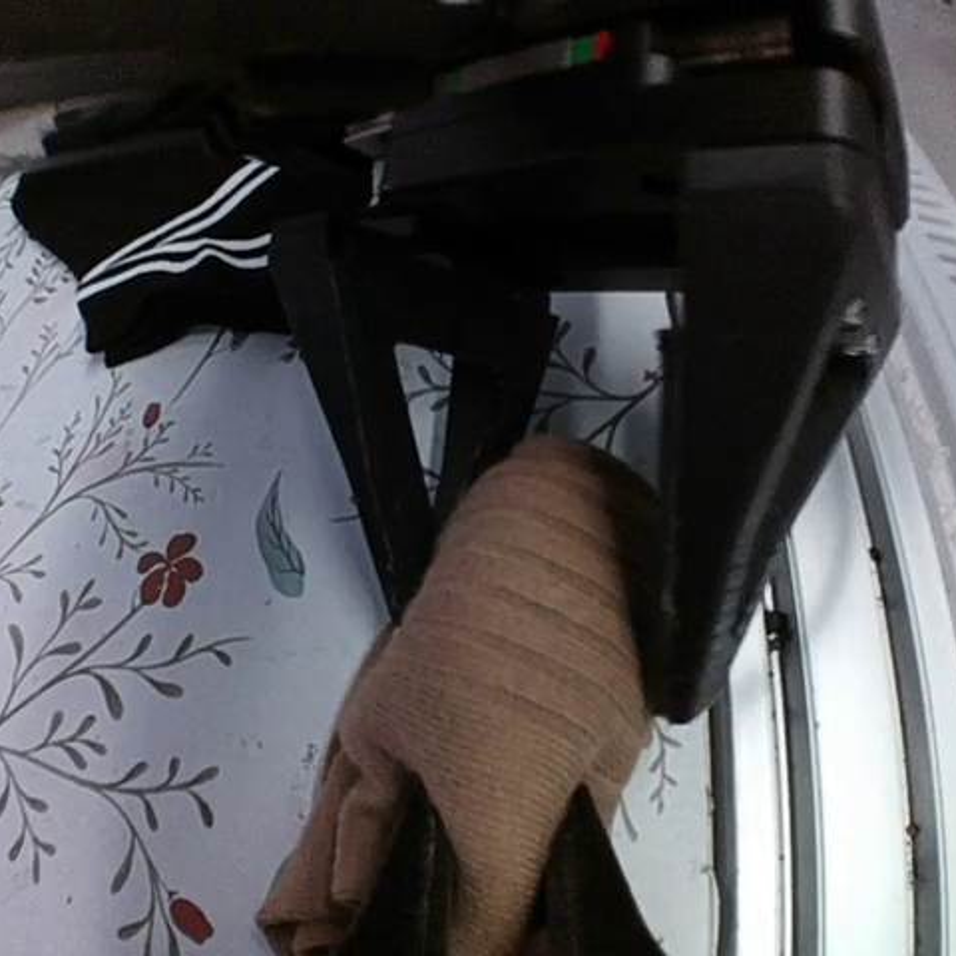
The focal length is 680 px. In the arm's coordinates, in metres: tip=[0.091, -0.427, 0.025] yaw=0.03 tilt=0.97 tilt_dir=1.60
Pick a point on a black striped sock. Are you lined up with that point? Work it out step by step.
Black striped sock: pixel (166, 241)
Spot straight below the gripper: (500, 812)
Error right in the image ≈ -0.106 m
Error up in the image ≈ 0.156 m
Image right, in the arm's axes = (cos(yaw), sin(yaw)) = (cos(0.03), sin(0.03)) = (1.000, 0.030)
Image up, in the arm's axes = (-sin(yaw), cos(yaw)) = (-0.030, 1.000)
Move = error right × image right + error up × image up = -0.106 × (1.000, 0.030) + 0.156 × (-0.030, 1.000) = (-0.111, 0.153) m
New position = tip + move = (0.091, -0.427) + (-0.111, 0.153) = (-0.020, -0.274) m
Distance to move = √((-0.111)² + 0.153²) = 0.189 m
Lined up (within 0.02 m)? 0.189 ≥ 0.02, so no
